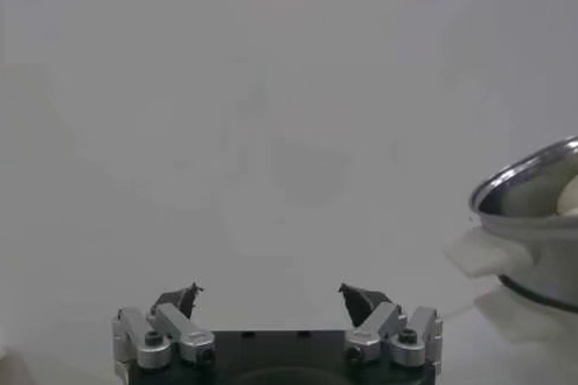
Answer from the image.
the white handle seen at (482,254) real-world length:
64 mm
